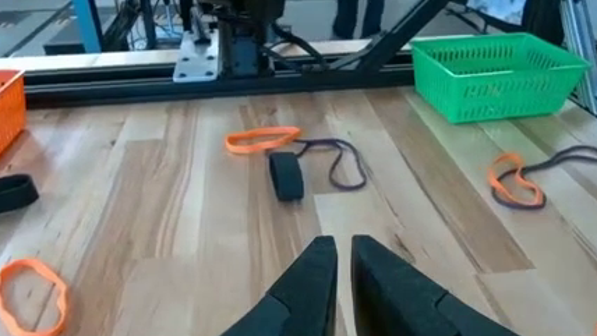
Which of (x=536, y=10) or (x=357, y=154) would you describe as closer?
(x=357, y=154)

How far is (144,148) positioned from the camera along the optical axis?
431 mm

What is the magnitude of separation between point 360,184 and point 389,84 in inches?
8.32

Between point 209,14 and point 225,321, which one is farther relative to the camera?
point 209,14

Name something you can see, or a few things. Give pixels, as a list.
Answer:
- orange band (262, 140)
- black band (286, 176)

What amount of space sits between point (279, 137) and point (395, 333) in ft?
1.238

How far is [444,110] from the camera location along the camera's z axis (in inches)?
18.33

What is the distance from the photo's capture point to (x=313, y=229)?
1.073 ft

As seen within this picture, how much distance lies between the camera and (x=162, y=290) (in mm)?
280

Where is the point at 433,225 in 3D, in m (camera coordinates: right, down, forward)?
(0.098, 0.042, 0.327)

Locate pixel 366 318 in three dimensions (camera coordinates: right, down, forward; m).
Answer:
(0.013, 0.029, 0.086)

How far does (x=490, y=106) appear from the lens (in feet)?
1.473

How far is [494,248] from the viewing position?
30.5cm

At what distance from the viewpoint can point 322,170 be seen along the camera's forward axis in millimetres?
392

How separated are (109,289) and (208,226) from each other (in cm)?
7.9

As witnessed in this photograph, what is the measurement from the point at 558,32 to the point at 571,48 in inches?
1.27

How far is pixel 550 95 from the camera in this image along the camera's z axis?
1.490 feet

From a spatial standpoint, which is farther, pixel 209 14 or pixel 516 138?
pixel 209 14
